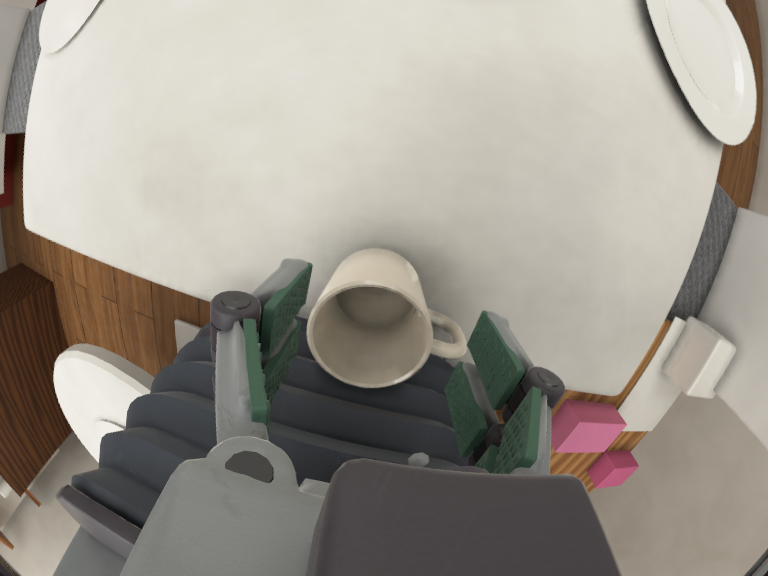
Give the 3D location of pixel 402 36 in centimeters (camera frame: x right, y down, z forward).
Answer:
(1.5, -20.5, 19.3)

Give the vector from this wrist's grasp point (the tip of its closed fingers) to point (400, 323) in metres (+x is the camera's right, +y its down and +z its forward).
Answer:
(0.015, 0.006, 0.146)

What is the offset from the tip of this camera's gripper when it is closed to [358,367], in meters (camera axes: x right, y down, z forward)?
(-0.020, 0.034, 0.097)

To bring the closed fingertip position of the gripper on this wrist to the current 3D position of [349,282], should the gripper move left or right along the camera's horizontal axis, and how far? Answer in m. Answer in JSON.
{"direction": "left", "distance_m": 0.021}

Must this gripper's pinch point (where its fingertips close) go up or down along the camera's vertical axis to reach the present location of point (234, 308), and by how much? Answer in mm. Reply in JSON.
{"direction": "up", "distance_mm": 21}

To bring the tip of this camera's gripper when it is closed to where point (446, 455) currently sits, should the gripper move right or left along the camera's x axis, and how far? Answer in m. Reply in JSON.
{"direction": "right", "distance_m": 0.043}

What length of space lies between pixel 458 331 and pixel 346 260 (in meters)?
0.108

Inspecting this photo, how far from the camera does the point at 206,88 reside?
0.683 ft

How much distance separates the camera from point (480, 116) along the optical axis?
21.8cm

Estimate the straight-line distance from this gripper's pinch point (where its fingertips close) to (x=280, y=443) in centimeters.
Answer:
8.9

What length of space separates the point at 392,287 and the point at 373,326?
0.358 ft

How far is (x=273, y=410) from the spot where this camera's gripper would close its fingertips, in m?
0.104

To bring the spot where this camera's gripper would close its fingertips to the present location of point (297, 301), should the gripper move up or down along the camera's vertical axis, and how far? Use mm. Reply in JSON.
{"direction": "up", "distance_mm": 21}

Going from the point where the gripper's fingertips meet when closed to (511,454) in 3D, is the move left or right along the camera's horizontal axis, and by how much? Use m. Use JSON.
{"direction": "right", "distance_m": 0.033}

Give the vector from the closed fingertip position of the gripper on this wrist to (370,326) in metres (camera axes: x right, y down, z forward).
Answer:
(-0.013, 0.009, 0.153)

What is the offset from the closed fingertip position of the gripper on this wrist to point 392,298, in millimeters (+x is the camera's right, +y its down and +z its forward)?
(7, -17, 142)

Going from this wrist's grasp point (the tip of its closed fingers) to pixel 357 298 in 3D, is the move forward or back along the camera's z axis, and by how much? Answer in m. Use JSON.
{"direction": "forward", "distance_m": 0.143}

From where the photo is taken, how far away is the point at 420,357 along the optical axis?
0.208m

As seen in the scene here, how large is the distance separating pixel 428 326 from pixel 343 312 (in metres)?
0.110

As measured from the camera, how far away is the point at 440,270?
0.270 m
